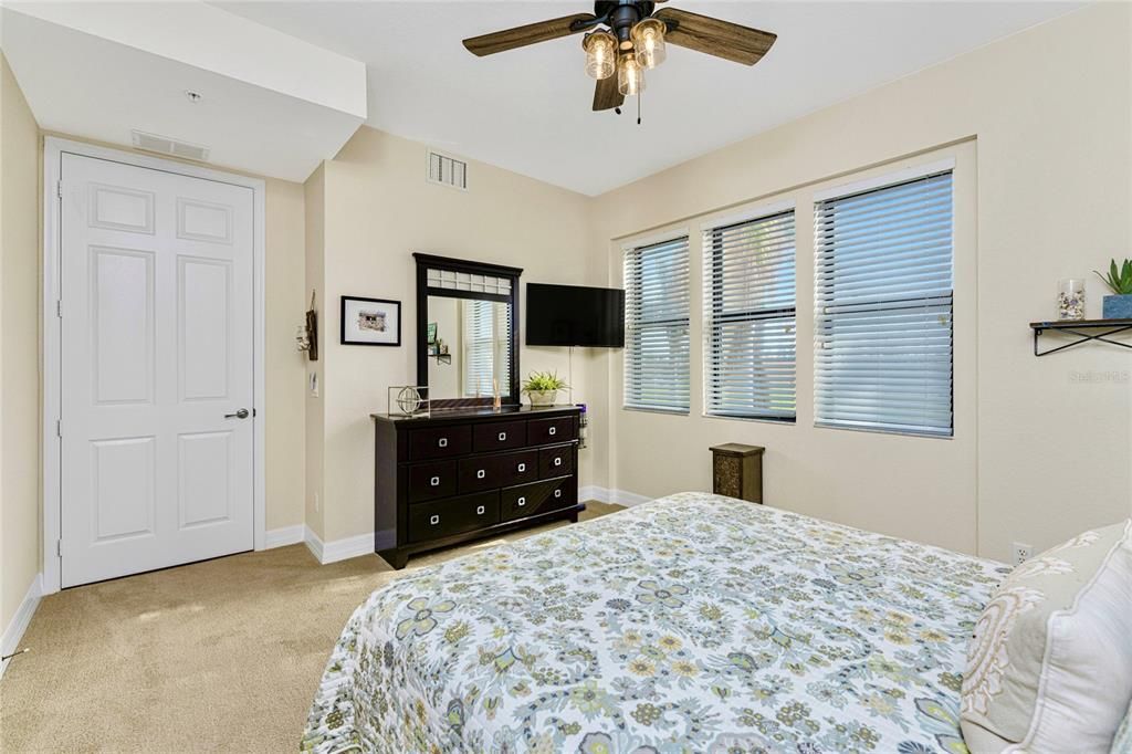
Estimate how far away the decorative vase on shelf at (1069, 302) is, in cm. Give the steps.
Opposite edges: (1071, 279), (1071, 320)
Actual size: about 19.5 cm
Size in the image = 320 - 279 = 41 px
Focal length: about 490 px
Distance from the camera = focal length * actual size / size in the image = 490 * 19.5 / 41 = 233.0 cm
